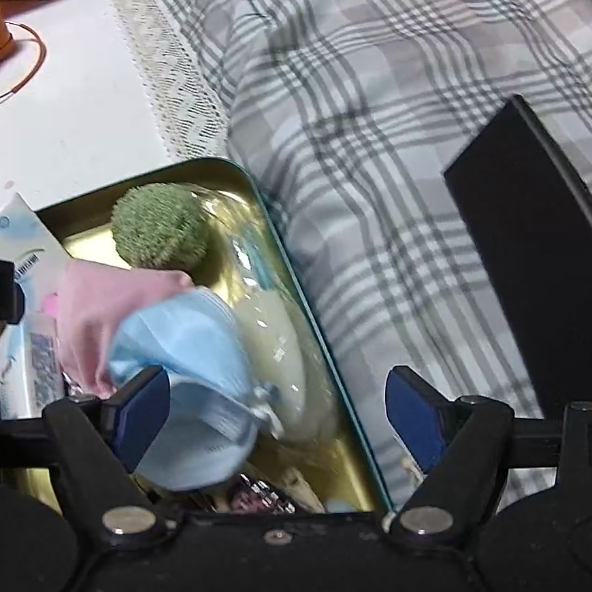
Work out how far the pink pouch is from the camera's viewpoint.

Approximately 0.264 metres.

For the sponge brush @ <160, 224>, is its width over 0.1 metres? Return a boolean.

False

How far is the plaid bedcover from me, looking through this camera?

Its depth is about 0.346 metres.

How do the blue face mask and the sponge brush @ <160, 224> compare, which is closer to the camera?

The nearer one is the blue face mask.

